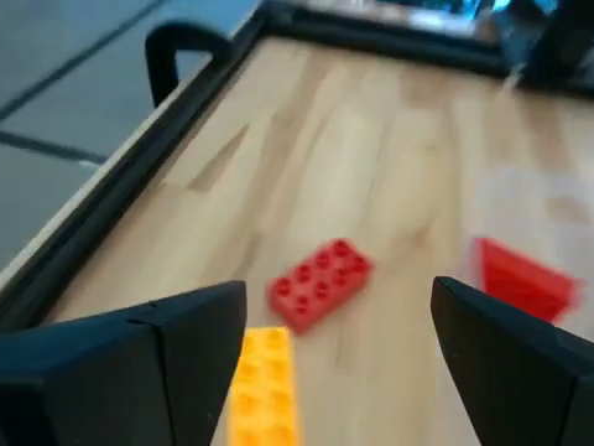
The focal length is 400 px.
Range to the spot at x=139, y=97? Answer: That's 75.6 in.
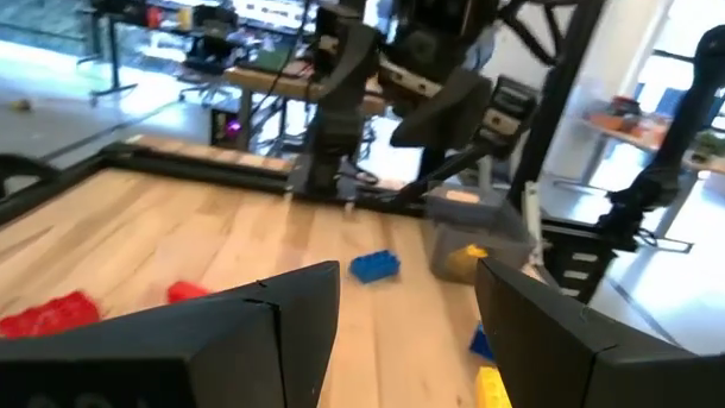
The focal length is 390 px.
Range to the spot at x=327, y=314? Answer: That's 3.5 in.
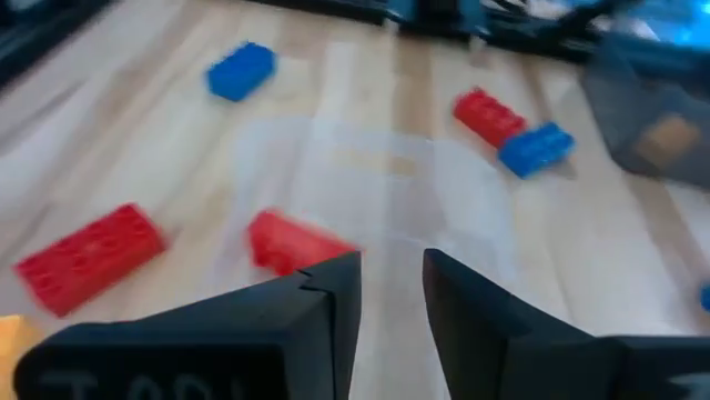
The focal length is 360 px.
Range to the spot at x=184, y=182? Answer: That's 10.2 in.
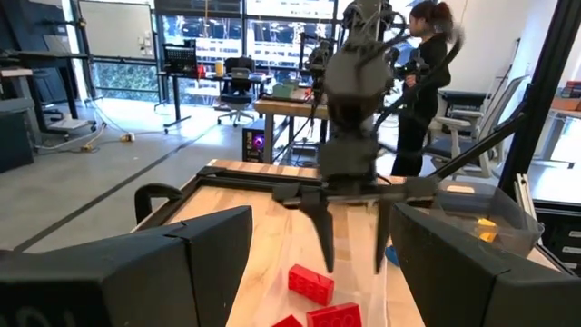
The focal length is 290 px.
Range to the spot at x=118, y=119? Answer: That's 165.1 in.
